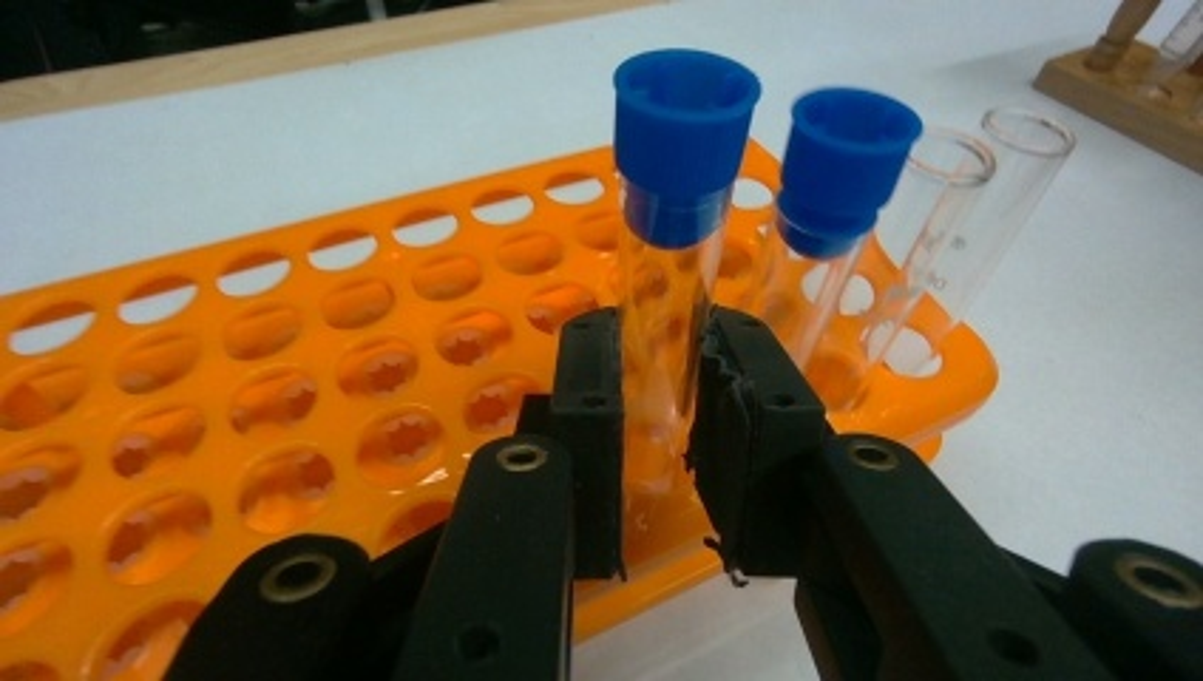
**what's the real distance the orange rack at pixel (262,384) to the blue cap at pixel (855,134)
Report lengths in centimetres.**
That's roughly 13.4 centimetres.

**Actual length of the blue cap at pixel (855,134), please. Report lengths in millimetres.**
Around 23 millimetres long.

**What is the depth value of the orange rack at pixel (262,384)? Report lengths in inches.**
About 5.6 inches.

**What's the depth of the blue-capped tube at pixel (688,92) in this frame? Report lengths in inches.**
2.6 inches.

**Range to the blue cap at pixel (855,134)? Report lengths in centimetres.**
I'd estimate 8.2 centimetres.

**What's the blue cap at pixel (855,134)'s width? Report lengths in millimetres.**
Close to 15 millimetres.

